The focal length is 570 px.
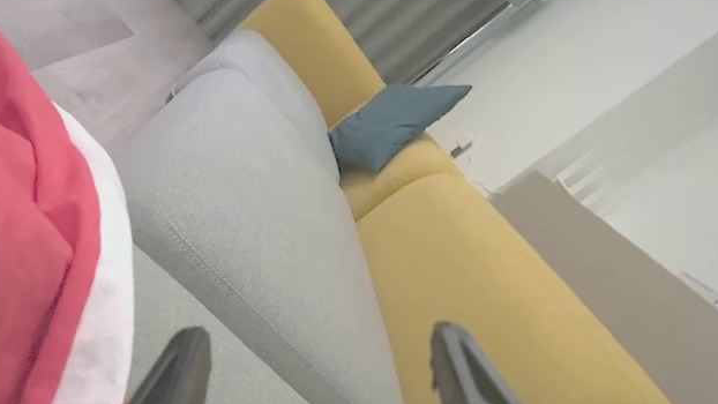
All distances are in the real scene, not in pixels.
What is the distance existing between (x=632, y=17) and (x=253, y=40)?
5.055 ft

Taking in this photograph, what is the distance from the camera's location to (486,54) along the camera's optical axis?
336.1 centimetres

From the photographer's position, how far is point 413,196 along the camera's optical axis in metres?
1.645

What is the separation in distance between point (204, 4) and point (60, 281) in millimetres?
3663

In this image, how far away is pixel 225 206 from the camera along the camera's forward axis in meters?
0.719

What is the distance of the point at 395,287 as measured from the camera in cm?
128.8

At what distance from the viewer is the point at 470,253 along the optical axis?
4.061 ft

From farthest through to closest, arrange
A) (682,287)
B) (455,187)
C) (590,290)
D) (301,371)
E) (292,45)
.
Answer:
(292,45) → (455,187) → (590,290) → (682,287) → (301,371)

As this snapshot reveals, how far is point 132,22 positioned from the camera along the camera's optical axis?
92.16 inches

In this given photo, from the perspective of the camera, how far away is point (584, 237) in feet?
5.157

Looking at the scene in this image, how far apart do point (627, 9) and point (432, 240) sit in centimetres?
177.3

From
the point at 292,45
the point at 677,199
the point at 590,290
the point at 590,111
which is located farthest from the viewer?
the point at 292,45

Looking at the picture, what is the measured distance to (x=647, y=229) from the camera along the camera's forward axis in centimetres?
185.9

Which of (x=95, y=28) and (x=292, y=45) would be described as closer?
(x=95, y=28)

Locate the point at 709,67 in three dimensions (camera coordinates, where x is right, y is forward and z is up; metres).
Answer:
(1.150, 2.002, 0.434)

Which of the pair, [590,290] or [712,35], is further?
[712,35]

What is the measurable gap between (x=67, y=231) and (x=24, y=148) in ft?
0.122

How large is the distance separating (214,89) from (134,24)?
135.0cm

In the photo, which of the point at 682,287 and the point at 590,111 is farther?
the point at 590,111

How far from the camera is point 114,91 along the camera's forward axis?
1685 mm

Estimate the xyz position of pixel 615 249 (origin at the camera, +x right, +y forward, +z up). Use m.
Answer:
(0.645, 1.460, -0.124)

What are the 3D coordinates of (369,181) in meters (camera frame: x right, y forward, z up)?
(0.035, 1.912, 0.062)

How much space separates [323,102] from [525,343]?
2.182 m
